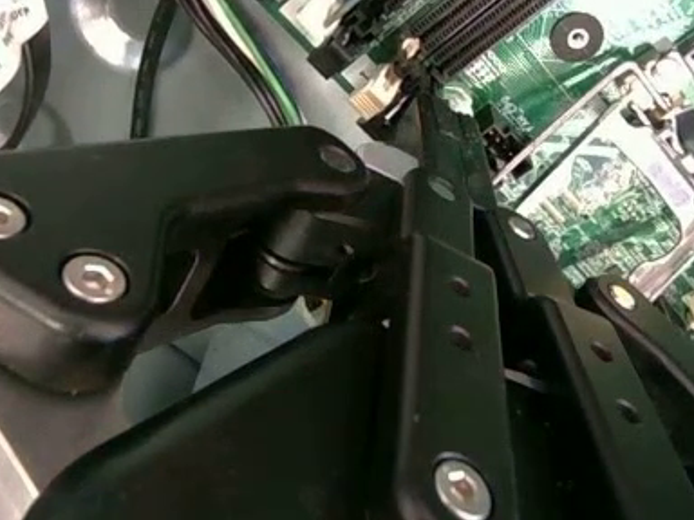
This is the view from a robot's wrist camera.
Give me the direct distance from the spot at (365, 91) to the spot at (44, 401).
(a) 3 inches
(b) 4 inches
(c) 9 inches
(d) 6 inches
Answer:
(b) 4 inches
Any idea how far the spot at (300, 183) is from the spot at (210, 448)?
(a) 8 inches
(b) 4 inches
(c) 17 inches
(d) 2 inches
Answer:
(d) 2 inches
the camera and the spot at (300, 183) more than 2 inches apart?
(a) No
(b) Yes
Answer:
(b) Yes
Is the spot at (168, 112) farther from the camera than the spot at (365, 91), or is it the other way around?
(a) the spot at (168, 112)
(b) the spot at (365, 91)
Answer:
(a) the spot at (168, 112)
Work out how far the spot at (168, 112) is from the spot at (356, 477).
(a) 6 inches
(b) 3 inches
Answer:
(a) 6 inches
Which sits closer to the camera, the spot at (210, 448) or the spot at (183, 186), in this frame?
(a) the spot at (210, 448)
(b) the spot at (183, 186)
Answer:
(a) the spot at (210, 448)
